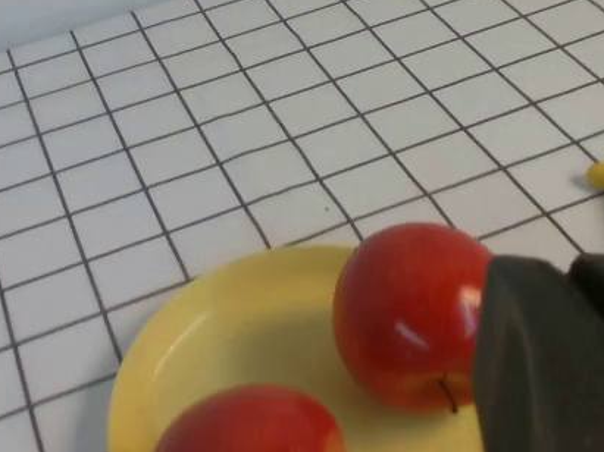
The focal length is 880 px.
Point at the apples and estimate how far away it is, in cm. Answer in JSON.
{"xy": [247, 436], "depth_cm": 32.4}
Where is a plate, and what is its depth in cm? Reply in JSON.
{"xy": [232, 322], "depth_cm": 44.9}
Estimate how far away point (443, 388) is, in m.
0.36
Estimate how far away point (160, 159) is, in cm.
55.2
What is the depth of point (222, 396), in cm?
34.6
